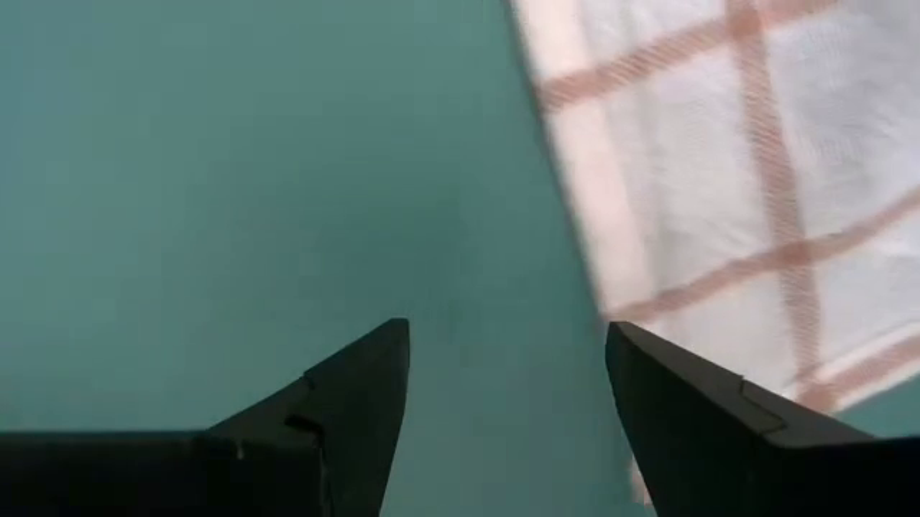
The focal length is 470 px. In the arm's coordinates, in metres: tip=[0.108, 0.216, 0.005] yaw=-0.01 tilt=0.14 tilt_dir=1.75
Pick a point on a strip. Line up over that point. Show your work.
Strip: pixel (692, 42)
Where the gripper would land: (508, 315)
Error right in the picture ≈ 0.041 m
Error up in the picture ≈ 0.068 m
Picture right, in the arm's axes = (cos(yaw), sin(yaw)) = (cos(-0.01), sin(-0.01)) = (1.000, -0.010)
Picture up, in the arm's axes = (-sin(yaw), cos(yaw)) = (0.010, 1.000)
Move = error right × picture right + error up × picture up = 0.041 × (1.000, -0.010) + 0.068 × (0.010, 1.000) = (0.042, 0.068) m
Goal = tip + move = (0.108, 0.216) + (0.042, 0.068) = (0.150, 0.284) m
Distance to move = √(0.042² + 0.068²) = 0.080 m
Lined up before moving (within 0.02 m)? 0.080 ≥ 0.02, so no
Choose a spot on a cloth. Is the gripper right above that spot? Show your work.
Cloth: pixel (729, 106)
Where the gripper would land: (508, 315)
Error right in the picture ≈ 0.052 m
Error up in the picture ≈ 0.054 m
Picture right, in the arm's axes = (cos(yaw), sin(yaw)) = (cos(-0.01), sin(-0.01)) = (1.000, -0.010)
Picture up, in the arm's axes = (-sin(yaw), cos(yaw)) = (0.010, 1.000)
Move = error right × picture right + error up × picture up = 0.052 × (1.000, -0.010) + 0.054 × (0.010, 1.000) = (0.053, 0.053) m
Goal = tip + move = (0.108, 0.216) + (0.053, 0.053) = (0.161, 0.269) m
Distance to move = √(0.053² + 0.053²) = 0.075 m
Lined up (within 0.02 m)? 0.075 ≥ 0.02, so no
